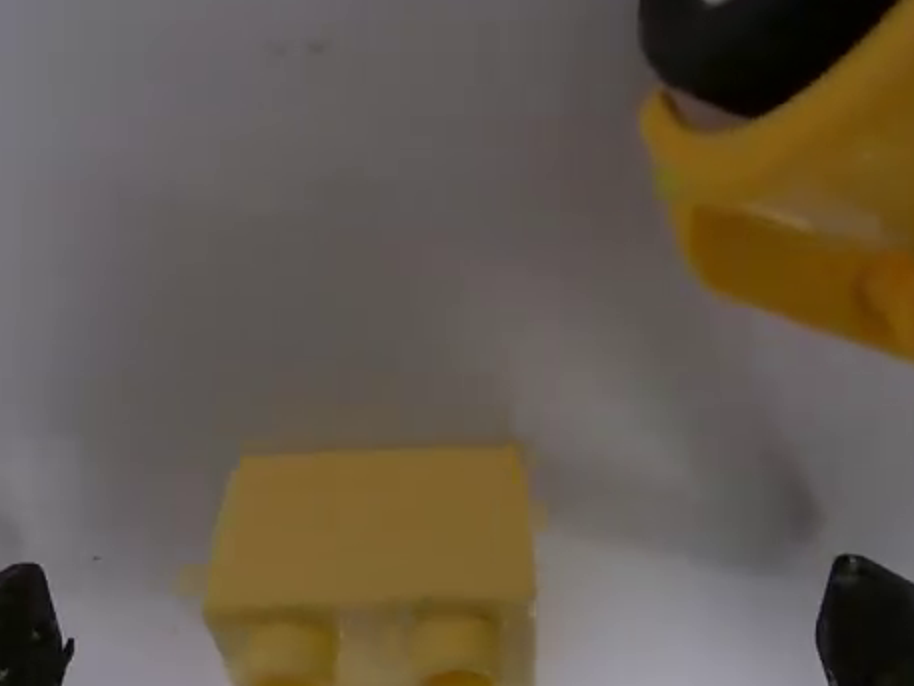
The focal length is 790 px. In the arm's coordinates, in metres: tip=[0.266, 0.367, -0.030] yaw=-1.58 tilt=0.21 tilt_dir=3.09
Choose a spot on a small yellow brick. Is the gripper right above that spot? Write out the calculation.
Small yellow brick: pixel (375, 533)
Spot straight below the gripper: (440, 604)
Gap right in the picture ≈ -0.006 m
Gap up in the picture ≈ 0.020 m
Picture right, in the arm's axes = (cos(yaw), sin(yaw)) = (cos(-1.58), sin(-1.58)) = (-0.009, -1.000)
Picture up, in the arm's axes = (-sin(yaw), cos(yaw)) = (1.000, -0.009)
Move = gap right × picture right + gap up × picture up = -0.006 × (-0.009, -1.000) + 0.020 × (1.000, -0.009) = (0.020, 0.006) m
New position = tip + move = (0.266, 0.367) + (0.020, 0.006) = (0.286, 0.373) m
Length of the move = √(0.020² + 0.006²) = 0.021 m
Lined up (within 0.02 m)? 0.021 ≥ 0.02, so no
